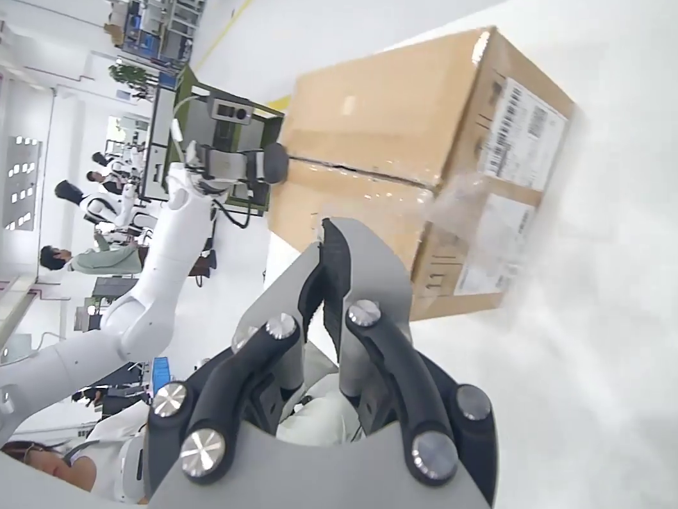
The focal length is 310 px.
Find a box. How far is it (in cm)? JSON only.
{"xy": [435, 142], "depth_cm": 24.1}
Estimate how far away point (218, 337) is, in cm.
289.8
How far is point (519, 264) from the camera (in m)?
0.335
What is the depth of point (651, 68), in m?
0.243
